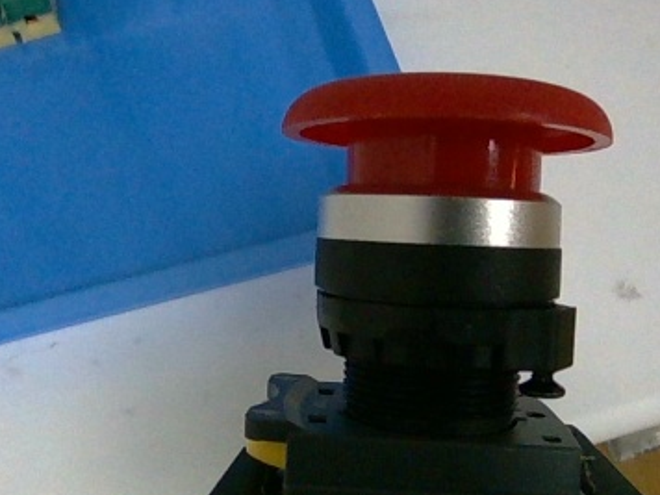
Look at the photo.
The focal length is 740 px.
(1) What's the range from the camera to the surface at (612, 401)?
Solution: Around 29.4 cm
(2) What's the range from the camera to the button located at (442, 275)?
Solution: Around 7.6 cm
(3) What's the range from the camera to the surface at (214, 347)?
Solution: Around 30.8 cm
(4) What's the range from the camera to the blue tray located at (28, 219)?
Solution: Around 33.4 cm
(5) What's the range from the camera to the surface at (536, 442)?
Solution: Around 7.5 cm
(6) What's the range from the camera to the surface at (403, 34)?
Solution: Around 38.4 cm
